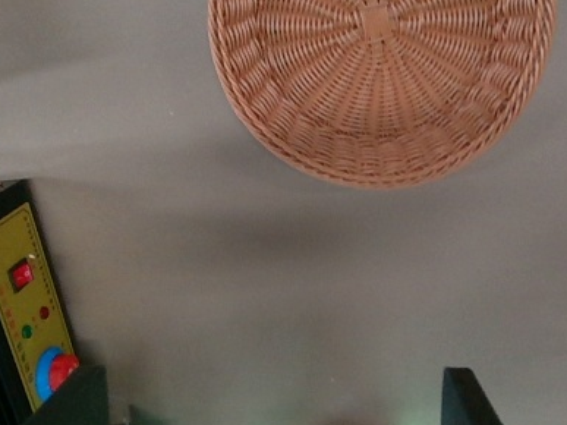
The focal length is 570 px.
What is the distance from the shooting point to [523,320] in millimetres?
620

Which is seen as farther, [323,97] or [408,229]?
[408,229]

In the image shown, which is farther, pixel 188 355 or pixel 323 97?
pixel 188 355

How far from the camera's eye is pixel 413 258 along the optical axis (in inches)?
23.93

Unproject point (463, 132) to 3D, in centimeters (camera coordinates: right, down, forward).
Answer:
(16.7, -7.4, 51.2)

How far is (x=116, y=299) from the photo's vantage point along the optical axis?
2.192 feet

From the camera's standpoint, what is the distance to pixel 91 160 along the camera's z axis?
607 mm

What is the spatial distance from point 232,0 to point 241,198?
0.670ft

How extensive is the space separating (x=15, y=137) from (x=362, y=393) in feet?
1.579

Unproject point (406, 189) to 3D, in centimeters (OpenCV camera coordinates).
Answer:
(12.7, -2.4, 58.0)

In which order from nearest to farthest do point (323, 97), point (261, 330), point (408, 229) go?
point (323, 97)
point (408, 229)
point (261, 330)

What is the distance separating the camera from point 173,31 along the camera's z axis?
0.548m

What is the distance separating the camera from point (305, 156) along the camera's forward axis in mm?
528

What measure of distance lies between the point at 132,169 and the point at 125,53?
0.119m

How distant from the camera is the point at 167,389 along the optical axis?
2.324 ft

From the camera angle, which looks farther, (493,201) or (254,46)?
(493,201)

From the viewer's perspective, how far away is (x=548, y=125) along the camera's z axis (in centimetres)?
53.8

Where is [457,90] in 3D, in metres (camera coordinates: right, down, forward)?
(0.164, -0.115, 0.521)

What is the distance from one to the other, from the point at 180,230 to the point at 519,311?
0.383 m

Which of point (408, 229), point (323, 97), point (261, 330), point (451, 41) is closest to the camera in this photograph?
point (451, 41)

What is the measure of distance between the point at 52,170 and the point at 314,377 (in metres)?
0.375

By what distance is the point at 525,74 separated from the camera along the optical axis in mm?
472

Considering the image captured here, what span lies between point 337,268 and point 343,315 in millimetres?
59
